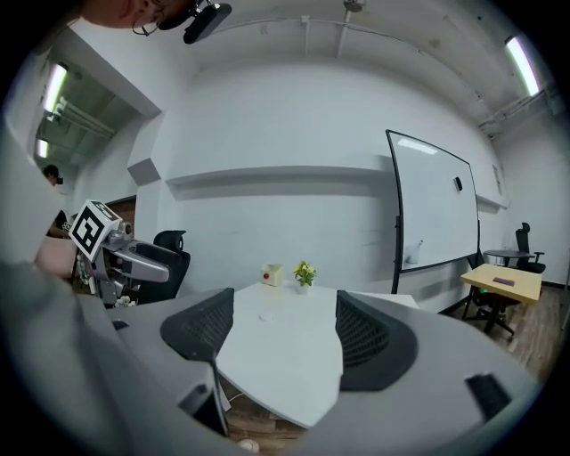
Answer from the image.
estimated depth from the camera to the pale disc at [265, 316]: 42.8cm
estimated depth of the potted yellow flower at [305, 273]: 59.6cm
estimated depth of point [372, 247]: 93.4cm
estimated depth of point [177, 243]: 68.6cm
